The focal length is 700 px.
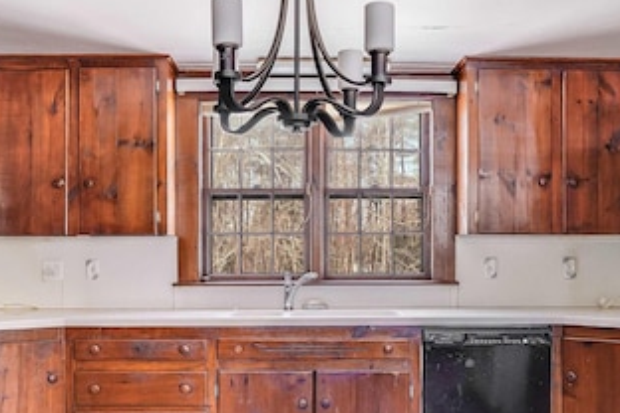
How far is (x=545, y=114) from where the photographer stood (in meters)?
3.96

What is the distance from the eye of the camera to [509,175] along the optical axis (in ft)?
12.9

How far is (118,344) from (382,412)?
135 cm

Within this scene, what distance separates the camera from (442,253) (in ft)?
13.6

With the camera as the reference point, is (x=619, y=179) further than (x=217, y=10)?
Yes

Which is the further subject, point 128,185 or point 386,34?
point 128,185

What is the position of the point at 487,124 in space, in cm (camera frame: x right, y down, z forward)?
(98, -44, 395)

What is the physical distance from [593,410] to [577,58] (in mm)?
1906

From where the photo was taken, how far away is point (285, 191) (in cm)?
418

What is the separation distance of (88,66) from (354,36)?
1466 millimetres

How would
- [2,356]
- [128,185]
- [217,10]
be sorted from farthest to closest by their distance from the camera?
[128,185] > [2,356] > [217,10]

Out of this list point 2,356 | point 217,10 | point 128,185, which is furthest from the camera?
point 128,185

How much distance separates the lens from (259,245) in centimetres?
416

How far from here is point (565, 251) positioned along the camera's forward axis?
162 inches

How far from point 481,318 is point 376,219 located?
1.02 metres

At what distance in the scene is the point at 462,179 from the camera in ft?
13.2

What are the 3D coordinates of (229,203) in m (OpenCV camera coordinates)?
(-0.48, -0.01, 4.18)

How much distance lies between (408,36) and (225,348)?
182cm

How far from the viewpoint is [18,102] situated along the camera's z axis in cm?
389

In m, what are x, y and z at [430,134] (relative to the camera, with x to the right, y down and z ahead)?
(0.71, -0.42, 4.21)

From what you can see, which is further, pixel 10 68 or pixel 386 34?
pixel 10 68

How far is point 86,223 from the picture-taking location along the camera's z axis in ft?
12.5

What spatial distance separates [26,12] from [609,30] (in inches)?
109
